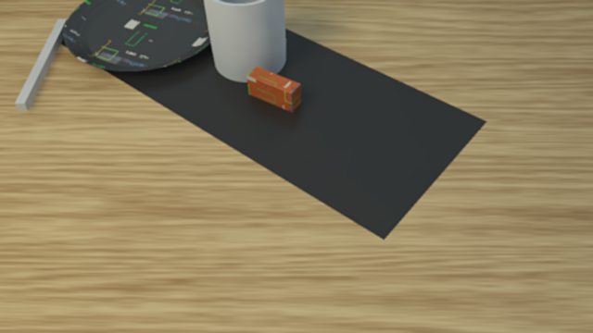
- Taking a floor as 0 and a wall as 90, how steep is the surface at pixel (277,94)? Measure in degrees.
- 90°
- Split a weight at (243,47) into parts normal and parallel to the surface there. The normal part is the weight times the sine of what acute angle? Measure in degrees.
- 1°
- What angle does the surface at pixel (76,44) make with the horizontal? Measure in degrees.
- 29°
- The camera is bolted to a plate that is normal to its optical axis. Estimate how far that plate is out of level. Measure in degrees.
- 42°
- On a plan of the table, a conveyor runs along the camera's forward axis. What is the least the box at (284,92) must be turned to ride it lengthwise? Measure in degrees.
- 56°
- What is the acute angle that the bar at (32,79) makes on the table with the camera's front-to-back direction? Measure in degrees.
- 4°
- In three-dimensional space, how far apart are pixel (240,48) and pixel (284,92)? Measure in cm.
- 10 centimetres
